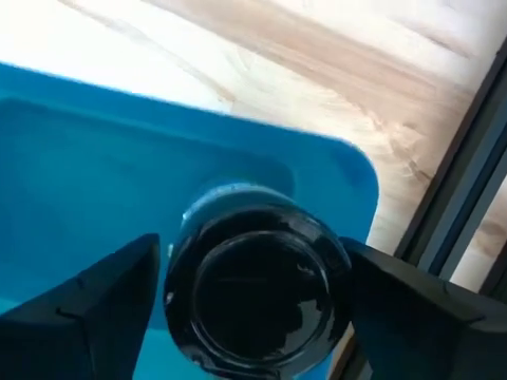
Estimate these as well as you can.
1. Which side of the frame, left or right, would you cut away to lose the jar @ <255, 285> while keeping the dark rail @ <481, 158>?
left
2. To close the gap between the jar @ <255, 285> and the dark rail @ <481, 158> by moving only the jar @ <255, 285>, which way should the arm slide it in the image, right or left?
right
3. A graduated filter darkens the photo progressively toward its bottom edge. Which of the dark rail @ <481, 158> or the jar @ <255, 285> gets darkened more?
the jar
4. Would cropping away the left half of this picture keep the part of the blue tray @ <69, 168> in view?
no
